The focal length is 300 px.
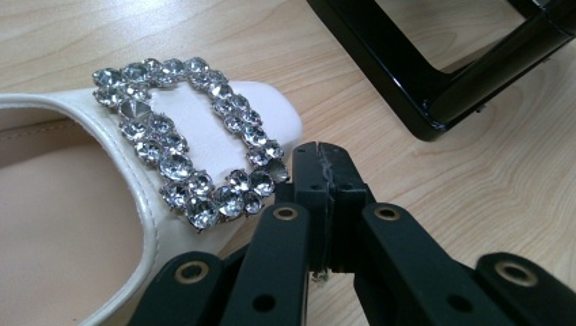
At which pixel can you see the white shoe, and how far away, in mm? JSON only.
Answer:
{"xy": [102, 224], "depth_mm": 104}

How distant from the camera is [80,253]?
0.324 ft

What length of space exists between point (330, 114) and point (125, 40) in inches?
4.21

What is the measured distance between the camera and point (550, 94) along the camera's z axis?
0.804 feet

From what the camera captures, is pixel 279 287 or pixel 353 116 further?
pixel 353 116

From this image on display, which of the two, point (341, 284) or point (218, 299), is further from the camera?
point (341, 284)

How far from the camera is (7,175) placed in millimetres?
101

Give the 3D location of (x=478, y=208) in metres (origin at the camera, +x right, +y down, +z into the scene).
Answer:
(0.107, 0.026, 0.165)

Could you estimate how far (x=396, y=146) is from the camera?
165mm

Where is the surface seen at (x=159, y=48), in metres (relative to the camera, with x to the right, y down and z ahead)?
(-0.062, -0.056, 0.142)

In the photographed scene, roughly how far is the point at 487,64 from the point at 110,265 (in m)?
0.17

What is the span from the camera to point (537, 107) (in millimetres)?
229

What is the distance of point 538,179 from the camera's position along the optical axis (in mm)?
193

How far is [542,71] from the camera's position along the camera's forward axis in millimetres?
257

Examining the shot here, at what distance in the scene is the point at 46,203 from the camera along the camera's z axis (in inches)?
4.00

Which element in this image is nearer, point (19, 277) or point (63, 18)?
point (19, 277)

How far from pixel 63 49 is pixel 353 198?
5.42 inches

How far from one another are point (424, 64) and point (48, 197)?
20.1 centimetres
